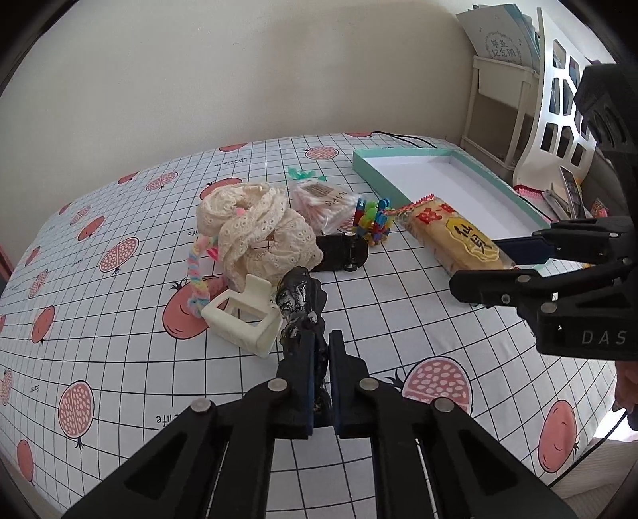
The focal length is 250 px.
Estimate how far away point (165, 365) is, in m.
0.162
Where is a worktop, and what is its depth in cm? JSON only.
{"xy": [399, 319], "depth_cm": 19.0}
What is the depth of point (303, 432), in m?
0.067
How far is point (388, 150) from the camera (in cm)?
36.7
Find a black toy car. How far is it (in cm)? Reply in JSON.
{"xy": [343, 252], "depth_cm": 21.3}
